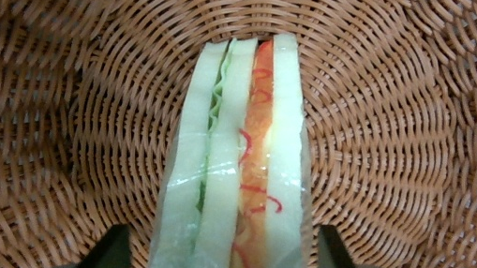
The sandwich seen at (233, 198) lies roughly 4 centimeters from the fingertips.
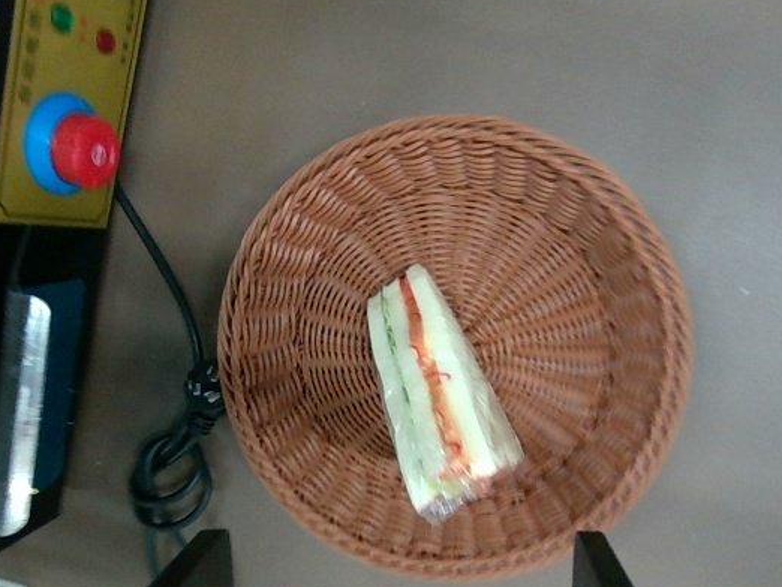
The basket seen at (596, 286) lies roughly 27 centimeters from the fingertips.
